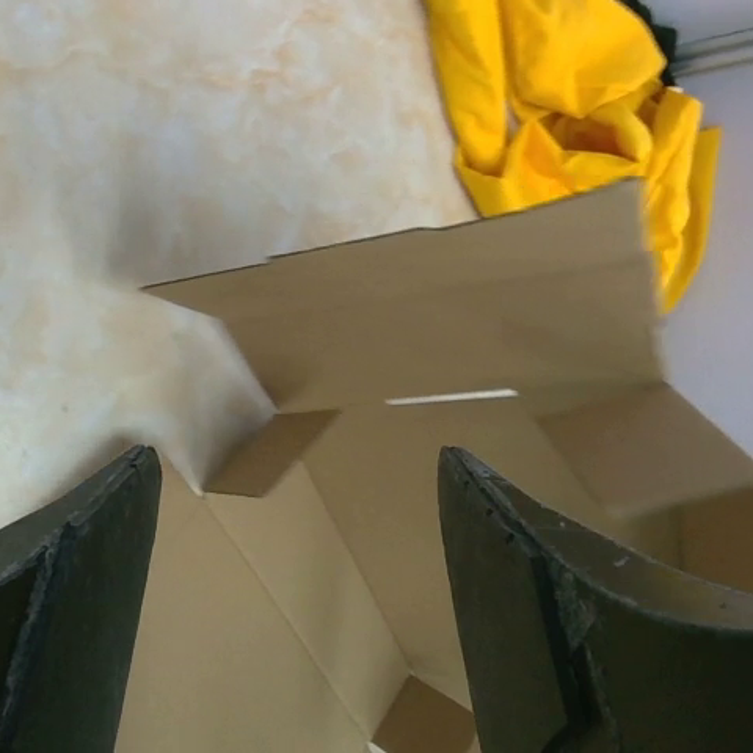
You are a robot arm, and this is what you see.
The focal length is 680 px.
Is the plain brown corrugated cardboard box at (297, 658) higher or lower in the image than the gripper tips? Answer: Lower.
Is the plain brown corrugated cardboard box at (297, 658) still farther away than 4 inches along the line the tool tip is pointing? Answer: Nope.
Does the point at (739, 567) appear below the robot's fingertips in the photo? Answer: Yep.
